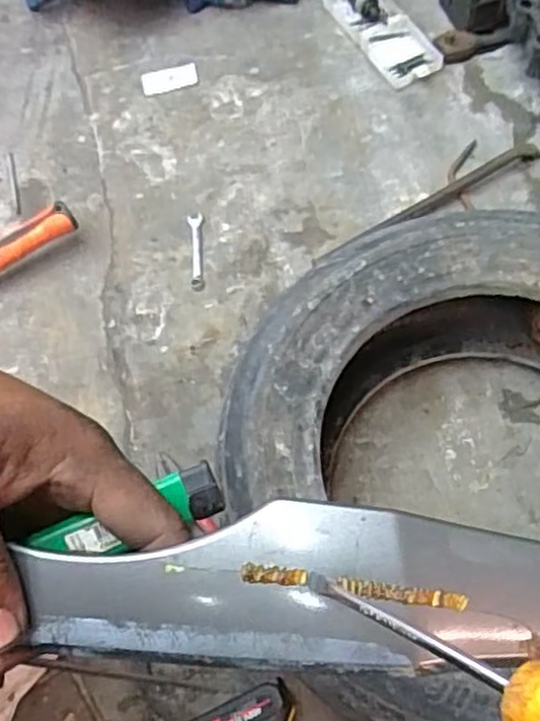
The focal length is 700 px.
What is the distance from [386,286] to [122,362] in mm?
354

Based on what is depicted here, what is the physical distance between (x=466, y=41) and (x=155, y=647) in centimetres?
110.3

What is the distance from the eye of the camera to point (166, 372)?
0.88m

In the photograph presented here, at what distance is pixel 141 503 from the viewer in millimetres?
272

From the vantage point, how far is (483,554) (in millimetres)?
251

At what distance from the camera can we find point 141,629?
0.837 ft

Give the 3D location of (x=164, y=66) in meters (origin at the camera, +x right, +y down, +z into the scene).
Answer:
(-0.154, -0.438, 1.154)

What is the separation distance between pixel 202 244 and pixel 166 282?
7.3 cm

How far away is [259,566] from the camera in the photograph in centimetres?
25.2

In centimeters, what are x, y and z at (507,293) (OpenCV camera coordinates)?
(24.5, -6.5, 71.0)

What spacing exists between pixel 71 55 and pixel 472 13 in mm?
617

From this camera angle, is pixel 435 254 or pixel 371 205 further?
pixel 371 205

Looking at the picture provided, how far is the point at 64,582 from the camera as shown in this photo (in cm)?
26.3

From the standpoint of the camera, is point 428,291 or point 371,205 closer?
point 428,291

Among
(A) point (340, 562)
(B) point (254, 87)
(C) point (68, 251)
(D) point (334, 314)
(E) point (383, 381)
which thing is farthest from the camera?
(B) point (254, 87)

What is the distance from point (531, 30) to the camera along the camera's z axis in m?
0.99

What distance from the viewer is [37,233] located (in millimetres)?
943

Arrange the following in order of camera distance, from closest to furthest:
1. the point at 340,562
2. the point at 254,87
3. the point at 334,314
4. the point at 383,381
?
the point at 340,562
the point at 334,314
the point at 383,381
the point at 254,87

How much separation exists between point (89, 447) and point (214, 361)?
2.003 ft

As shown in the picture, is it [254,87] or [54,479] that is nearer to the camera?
[54,479]

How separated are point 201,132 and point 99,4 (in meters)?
0.32

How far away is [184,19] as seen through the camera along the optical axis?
1.21 m

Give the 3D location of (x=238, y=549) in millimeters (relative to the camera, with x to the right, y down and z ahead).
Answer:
(-11, 71, 255)
